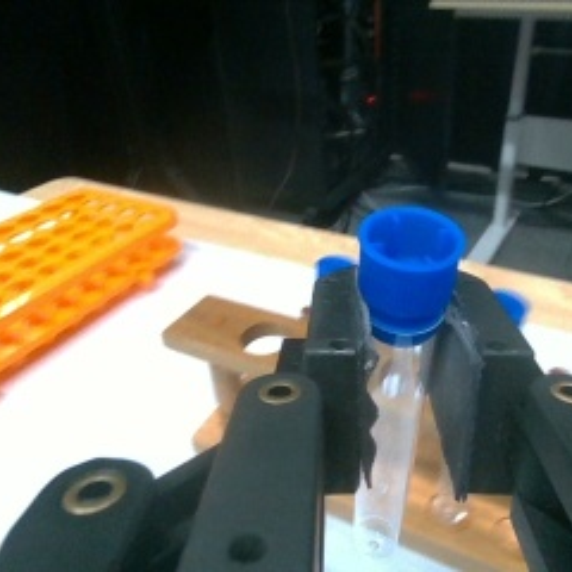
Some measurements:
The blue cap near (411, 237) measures 0.015 m across.
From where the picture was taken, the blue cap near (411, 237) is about 0.081 m away.
